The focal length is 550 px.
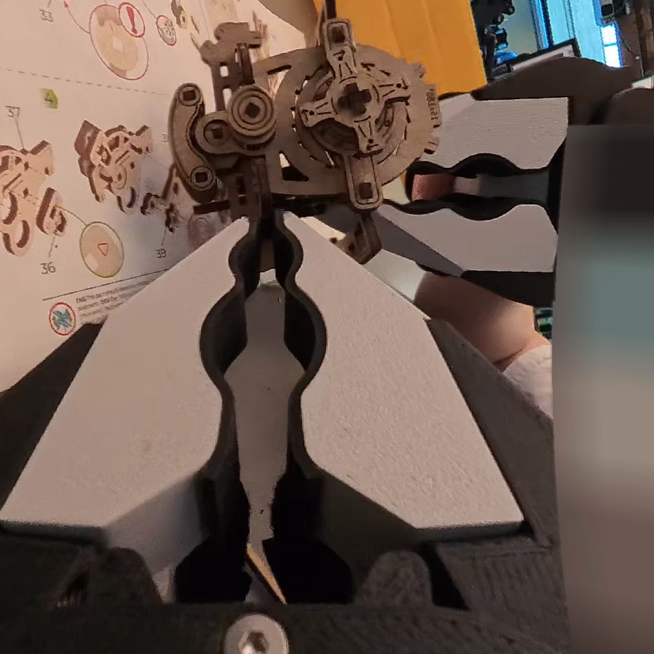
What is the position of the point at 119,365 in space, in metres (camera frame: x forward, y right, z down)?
(0.085, -0.033, 0.006)

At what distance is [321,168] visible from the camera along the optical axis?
14.3cm

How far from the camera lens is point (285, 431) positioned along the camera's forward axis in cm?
22.8

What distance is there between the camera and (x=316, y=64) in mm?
139

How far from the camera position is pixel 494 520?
70mm

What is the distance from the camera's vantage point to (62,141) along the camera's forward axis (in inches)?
5.10

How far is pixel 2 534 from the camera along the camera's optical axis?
0.06m

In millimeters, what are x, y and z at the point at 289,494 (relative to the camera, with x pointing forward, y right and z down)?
(222, -16, 64)

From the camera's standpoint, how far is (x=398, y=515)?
69mm

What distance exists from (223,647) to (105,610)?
0.039 feet

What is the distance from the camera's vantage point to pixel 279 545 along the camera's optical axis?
0.21 metres

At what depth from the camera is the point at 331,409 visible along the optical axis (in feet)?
0.27

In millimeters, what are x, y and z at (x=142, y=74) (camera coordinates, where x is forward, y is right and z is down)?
(162, -59, -81)
